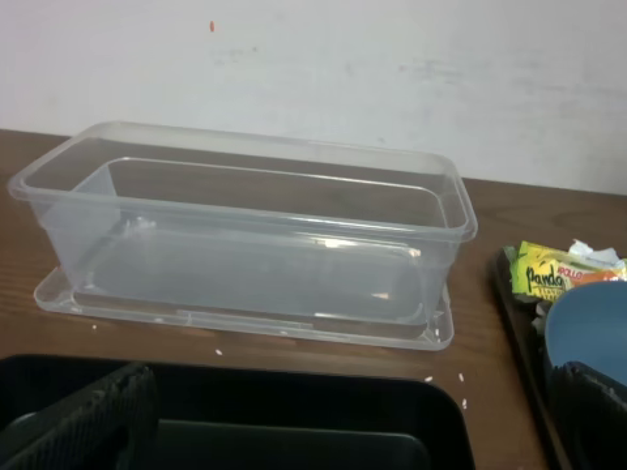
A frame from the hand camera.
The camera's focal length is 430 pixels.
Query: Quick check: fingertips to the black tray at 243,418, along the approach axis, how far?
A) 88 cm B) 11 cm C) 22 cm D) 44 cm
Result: B
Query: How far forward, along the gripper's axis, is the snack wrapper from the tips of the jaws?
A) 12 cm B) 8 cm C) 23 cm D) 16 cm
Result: C
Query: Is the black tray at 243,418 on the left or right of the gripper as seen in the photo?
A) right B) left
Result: B
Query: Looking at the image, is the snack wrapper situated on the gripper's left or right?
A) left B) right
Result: B
